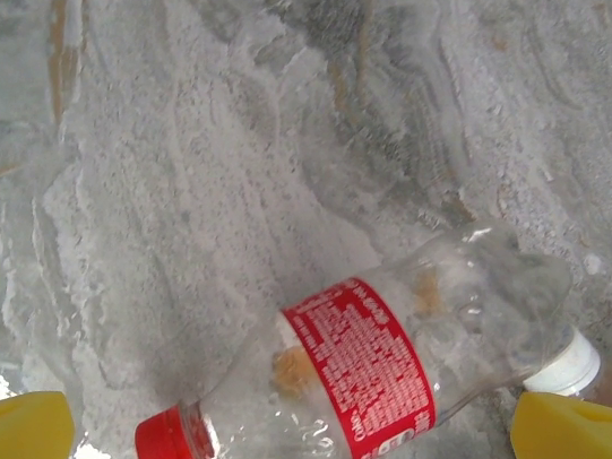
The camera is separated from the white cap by 17 cm.
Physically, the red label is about 6 cm in length.
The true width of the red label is 3 cm.
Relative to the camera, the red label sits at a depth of 14 cm.
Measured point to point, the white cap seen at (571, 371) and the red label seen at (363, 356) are 9 cm apart.
